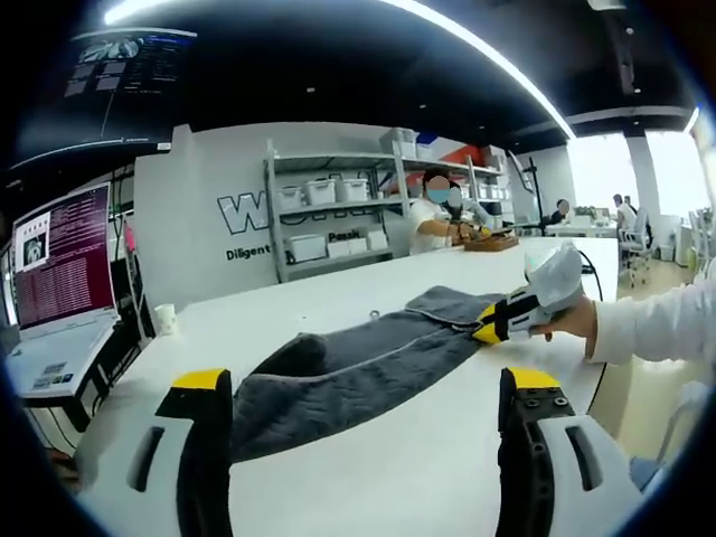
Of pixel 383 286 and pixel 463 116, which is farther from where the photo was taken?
pixel 463 116

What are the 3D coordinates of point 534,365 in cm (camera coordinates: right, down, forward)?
(23.3, 13.2, 23.9)

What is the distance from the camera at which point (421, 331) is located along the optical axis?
0.412m

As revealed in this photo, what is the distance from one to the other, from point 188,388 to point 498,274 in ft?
2.785

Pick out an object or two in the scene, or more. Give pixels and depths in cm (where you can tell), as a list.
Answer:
- white table (369, 471): 14.9 cm
- grey towel (358, 363): 33.4 cm
- screen (62, 263)
- paper cup (166, 322): 51.0 cm

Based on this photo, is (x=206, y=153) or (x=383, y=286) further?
(x=206, y=153)

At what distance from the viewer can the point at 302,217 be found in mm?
2839

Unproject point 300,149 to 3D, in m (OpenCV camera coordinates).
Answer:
(-0.805, -1.536, 2.739)

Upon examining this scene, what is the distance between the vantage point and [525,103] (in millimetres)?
2575

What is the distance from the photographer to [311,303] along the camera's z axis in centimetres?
72.1

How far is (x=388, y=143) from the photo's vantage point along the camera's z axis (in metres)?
2.949

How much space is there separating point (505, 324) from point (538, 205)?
203.8 cm

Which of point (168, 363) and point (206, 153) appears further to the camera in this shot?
point (206, 153)

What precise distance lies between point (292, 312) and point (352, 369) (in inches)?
15.28

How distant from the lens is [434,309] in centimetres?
47.5

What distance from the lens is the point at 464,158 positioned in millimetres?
4272

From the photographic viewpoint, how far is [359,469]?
153 mm

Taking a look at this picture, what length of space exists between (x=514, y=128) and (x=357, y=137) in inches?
130.96
